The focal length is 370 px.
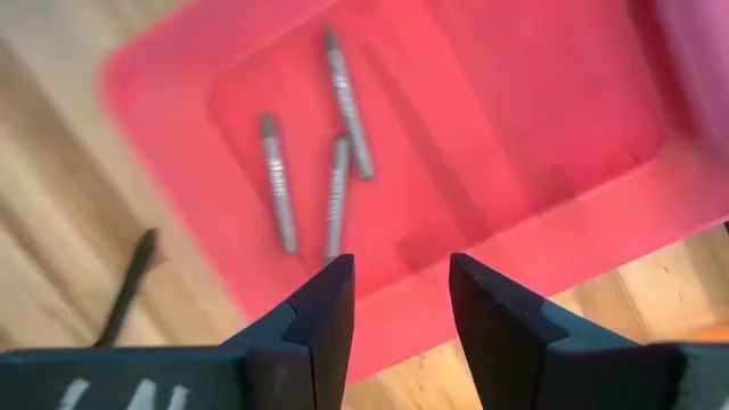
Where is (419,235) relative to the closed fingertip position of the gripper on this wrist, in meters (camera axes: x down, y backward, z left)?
(0.000, -0.126, -0.020)

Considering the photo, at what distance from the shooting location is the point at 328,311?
0.07 meters

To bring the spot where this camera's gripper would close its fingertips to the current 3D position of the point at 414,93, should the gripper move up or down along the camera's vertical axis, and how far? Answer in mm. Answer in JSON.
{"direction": "up", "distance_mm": 83}

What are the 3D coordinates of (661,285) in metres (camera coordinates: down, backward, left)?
(0.051, -0.235, -0.185)

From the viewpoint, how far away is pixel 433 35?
0.678 ft

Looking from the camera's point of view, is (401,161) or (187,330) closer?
(401,161)

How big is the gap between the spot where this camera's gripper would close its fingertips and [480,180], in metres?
0.13

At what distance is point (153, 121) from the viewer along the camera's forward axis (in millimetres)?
227

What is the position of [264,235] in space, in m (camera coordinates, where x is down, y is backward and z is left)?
(0.019, -0.242, 0.070)

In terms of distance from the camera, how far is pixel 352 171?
0.23 m

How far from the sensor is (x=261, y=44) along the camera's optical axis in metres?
0.21

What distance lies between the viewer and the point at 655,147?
21.5 centimetres

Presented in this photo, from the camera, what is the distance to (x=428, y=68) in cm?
21.1

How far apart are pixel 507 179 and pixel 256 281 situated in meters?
0.17

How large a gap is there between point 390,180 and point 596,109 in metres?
0.13

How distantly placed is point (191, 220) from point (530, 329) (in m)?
0.23

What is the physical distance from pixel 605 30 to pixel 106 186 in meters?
0.32

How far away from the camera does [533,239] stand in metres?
0.23

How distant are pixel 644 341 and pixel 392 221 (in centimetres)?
18.7

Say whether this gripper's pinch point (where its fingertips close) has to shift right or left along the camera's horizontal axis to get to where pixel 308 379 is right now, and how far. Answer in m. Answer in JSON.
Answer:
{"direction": "left", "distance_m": 0.020}

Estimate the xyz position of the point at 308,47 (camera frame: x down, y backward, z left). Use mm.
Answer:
(-91, -211, 37)

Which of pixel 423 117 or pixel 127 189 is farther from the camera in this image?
pixel 127 189

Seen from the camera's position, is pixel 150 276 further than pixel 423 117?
Yes

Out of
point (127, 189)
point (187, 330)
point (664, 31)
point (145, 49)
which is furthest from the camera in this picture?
point (187, 330)

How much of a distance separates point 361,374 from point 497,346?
21.1cm

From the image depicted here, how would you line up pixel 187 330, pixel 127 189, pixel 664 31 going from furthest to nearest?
pixel 187 330, pixel 127 189, pixel 664 31

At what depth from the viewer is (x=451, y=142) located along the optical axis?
220mm
